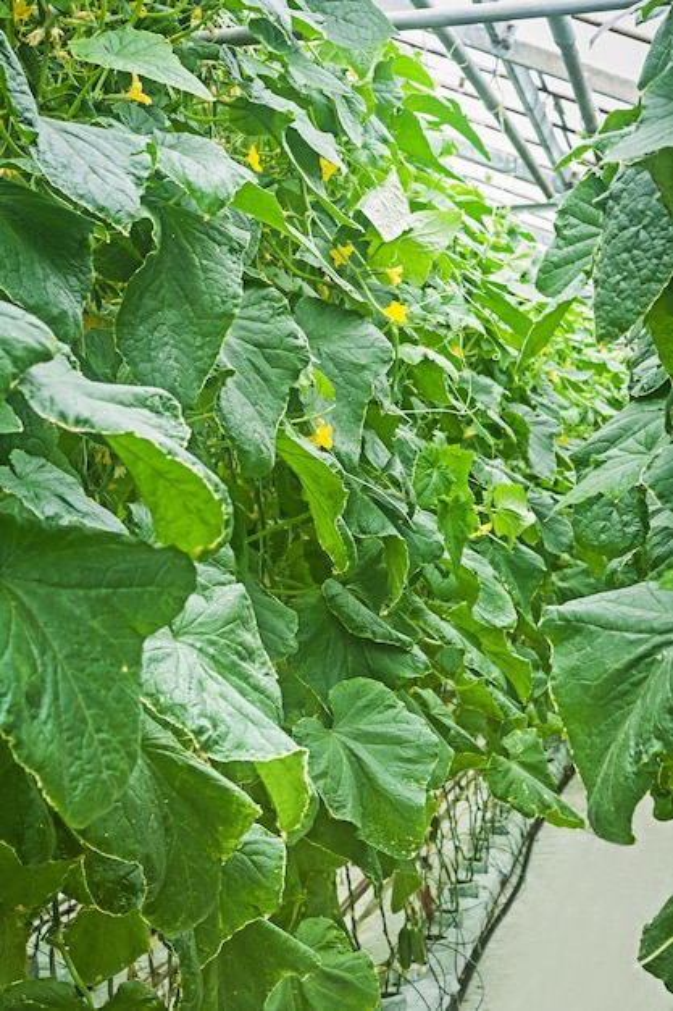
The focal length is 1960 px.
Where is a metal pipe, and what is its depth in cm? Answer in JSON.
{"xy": [575, 71], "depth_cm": 457.1}
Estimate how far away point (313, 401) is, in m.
2.302
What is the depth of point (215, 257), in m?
2.100
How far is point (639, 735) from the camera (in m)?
2.096
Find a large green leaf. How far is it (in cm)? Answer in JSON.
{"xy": [175, 829], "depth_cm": 200.8}
